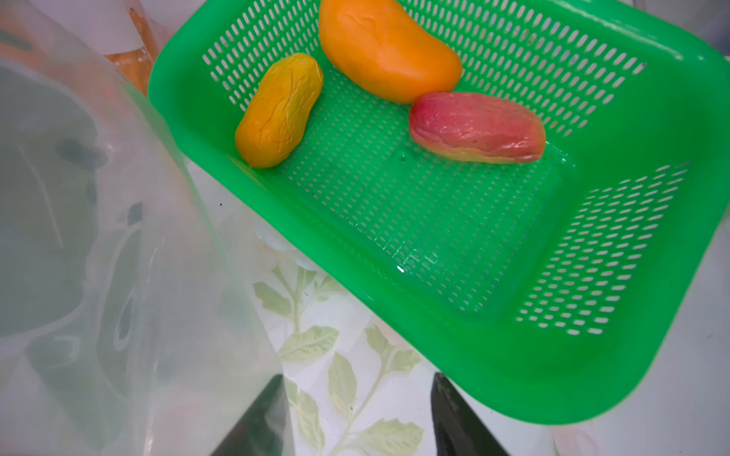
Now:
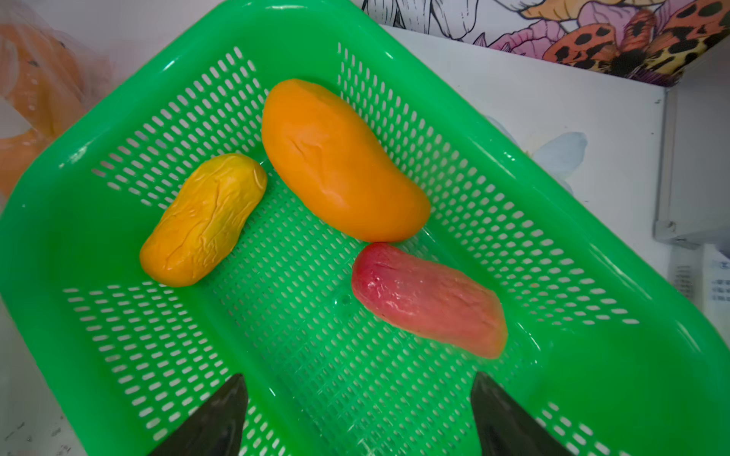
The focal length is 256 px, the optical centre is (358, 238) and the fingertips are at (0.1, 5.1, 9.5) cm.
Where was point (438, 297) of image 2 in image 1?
[485, 109]
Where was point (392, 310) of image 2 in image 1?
[450, 133]
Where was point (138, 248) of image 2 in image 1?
[233, 131]
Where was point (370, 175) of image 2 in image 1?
[414, 33]
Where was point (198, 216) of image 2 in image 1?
[280, 95]
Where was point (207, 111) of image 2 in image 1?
[276, 15]
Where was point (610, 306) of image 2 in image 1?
[622, 63]
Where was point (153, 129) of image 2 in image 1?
[242, 25]
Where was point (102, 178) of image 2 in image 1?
[207, 66]
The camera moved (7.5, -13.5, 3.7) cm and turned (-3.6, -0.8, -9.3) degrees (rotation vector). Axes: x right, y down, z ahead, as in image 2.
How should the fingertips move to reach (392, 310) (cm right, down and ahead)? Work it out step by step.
In image 1: (450, 133)
Lens distortion: small
With the camera's turn undone = (450, 133) rotated by (3.6, 0.8, 9.3) degrees = (474, 130)
Disparity in y = 130 - 310 = -180 px
Pixels from centre = 130 - 238 = -108 px
Depth = (focal length * move down - pixels from centre * move ahead) / disparity = (256 * (-13.5) - (-108) * 3.7) / (-180) = (-3456 - (-399.6)) / (-180) = -3056.4 / (-180) = 17.0 cm
Right of the camera: about 2.3 cm
Down from the camera: about 4.5 cm
Offset = (right, down, depth) - fingertips = (2.3, 4.5, 17.0) - (0.1, 5.1, 9.5) = (2.2, -0.6, 7.5) cm
Would the fingertips close on that exact spot? no
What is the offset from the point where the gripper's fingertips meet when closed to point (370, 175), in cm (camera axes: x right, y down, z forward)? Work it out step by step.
In image 1: (414, 33)
Lens distortion: small, but non-square pixels can throw off triangulation
Depth by eye: about 18.2 cm
Right of the camera: about 0.9 cm
Down from the camera: about -4.2 cm
Offset = (right, down, depth) - fingertips = (0.9, -4.2, 18.2) - (0.1, 5.1, 9.5) = (0.8, -9.3, 8.7) cm
Would the fingertips close on that exact spot? no
